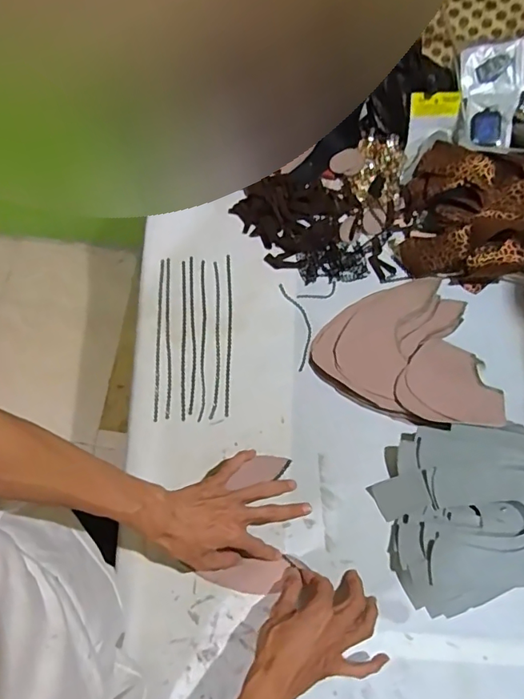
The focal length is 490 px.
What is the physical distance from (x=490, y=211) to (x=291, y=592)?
54.5 centimetres

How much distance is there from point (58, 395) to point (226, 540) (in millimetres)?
1202

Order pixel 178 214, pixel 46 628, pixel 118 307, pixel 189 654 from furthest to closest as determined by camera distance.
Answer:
pixel 118 307 > pixel 178 214 > pixel 189 654 > pixel 46 628

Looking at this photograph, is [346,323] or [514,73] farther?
[514,73]

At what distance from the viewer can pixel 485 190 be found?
2.256 feet

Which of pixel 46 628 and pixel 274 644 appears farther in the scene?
pixel 274 644

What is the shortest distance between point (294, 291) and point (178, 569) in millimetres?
409

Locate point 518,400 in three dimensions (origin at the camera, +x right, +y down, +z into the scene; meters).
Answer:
(0.333, 0.069, 0.648)

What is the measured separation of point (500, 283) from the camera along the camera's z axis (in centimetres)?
71.7

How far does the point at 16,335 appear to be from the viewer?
1570 millimetres

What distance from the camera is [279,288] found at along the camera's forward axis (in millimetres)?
712

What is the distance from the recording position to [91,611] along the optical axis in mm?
449

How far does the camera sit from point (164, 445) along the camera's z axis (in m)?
0.626

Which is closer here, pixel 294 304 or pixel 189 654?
pixel 189 654

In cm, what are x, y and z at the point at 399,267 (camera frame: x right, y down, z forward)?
(19.7, -11.6, 72.5)

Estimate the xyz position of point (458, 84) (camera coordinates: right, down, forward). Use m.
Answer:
(0.287, -0.387, 0.765)

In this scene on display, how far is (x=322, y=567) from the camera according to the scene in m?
0.584

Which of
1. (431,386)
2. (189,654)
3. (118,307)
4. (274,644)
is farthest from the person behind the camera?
(118,307)

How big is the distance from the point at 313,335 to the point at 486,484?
284mm

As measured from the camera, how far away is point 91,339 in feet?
5.223

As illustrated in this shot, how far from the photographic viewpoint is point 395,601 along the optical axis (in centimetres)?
57.4

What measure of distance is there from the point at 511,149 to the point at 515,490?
475 mm

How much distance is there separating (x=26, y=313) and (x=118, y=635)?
51.17 inches
